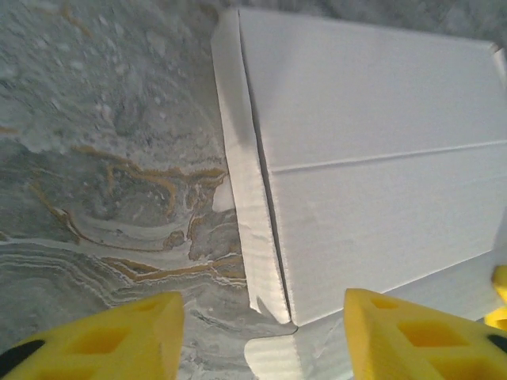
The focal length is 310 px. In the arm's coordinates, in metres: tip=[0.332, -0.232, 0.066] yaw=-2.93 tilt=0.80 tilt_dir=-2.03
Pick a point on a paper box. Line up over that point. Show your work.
Paper box: pixel (365, 132)
Spot straight below the gripper: (199, 285)
Error right in the picture ≈ 0.071 m
Error up in the picture ≈ 0.072 m
Picture right, in the arm's axes = (cos(yaw), sin(yaw)) = (cos(-2.93), sin(-2.93)) = (-0.978, -0.210)
Picture up, in the arm's axes = (-sin(yaw), cos(yaw)) = (0.210, -0.978)
Move = error right * picture right + error up * picture up = 0.071 * (-0.978, -0.210) + 0.072 * (0.210, -0.978) = (-0.054, -0.085) m
New position = tip + move = (0.332, -0.232) + (-0.054, -0.085) = (0.278, -0.317) m
Length of the move = sqrt((-0.054)^2 + (-0.085)^2) = 0.101 m
Lined up to begin with (within 0.02 m)? 0.101 >= 0.02, so no
